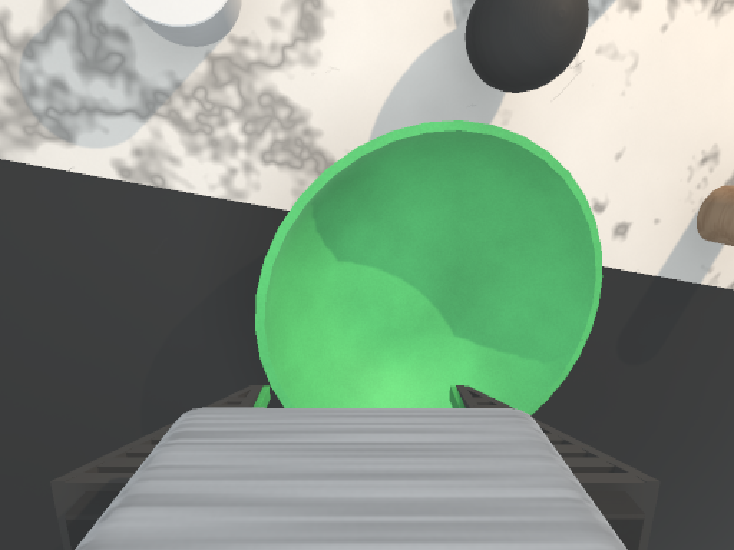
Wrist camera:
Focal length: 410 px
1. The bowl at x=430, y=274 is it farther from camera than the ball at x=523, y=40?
Yes
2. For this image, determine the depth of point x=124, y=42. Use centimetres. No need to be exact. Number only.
13
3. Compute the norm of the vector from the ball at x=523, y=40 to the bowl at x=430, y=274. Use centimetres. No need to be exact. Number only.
9
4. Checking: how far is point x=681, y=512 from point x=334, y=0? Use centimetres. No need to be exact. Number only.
38
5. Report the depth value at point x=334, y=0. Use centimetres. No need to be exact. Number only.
14
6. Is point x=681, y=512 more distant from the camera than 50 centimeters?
No
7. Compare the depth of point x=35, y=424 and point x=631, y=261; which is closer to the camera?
point x=35, y=424
